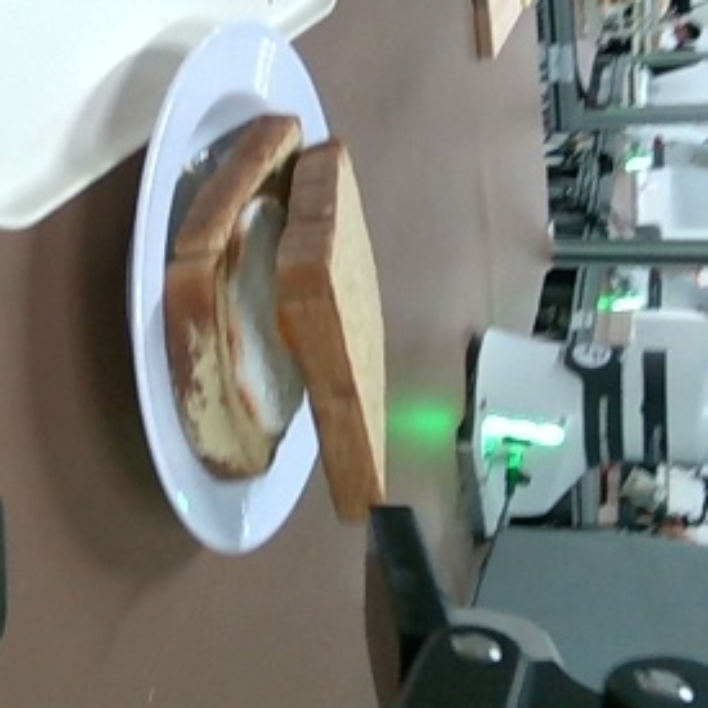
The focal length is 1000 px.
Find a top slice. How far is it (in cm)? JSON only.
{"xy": [338, 325], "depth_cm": 35.8}
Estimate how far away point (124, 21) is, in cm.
38.4
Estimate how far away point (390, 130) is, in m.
0.744
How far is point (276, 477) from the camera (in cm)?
44.3
